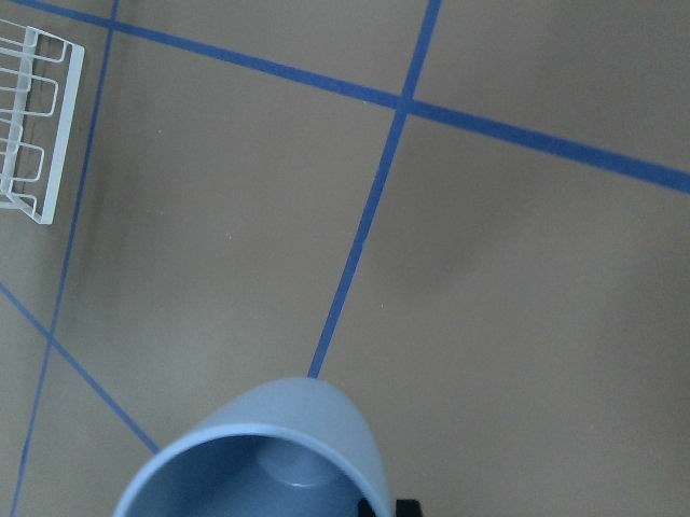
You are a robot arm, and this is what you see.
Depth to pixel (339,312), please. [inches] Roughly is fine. ~15 in
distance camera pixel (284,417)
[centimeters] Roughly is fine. ~16 cm
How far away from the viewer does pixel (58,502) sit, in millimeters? ~640 mm
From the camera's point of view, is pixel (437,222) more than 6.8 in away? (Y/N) Y
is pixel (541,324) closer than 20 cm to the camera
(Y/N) N
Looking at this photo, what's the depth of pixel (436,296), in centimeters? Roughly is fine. ~34 cm
